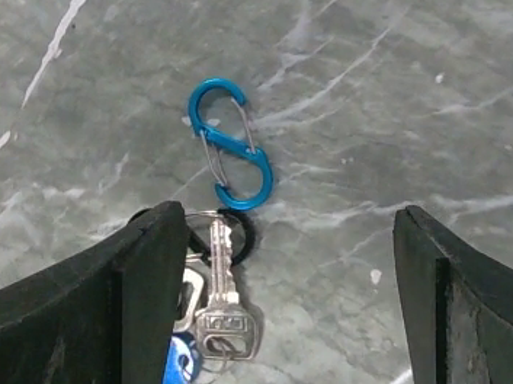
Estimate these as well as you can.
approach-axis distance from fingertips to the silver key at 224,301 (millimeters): 8
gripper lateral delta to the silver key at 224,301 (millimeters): left by 29
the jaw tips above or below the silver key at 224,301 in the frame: above
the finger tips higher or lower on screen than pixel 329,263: higher
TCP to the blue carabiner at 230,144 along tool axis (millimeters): 54
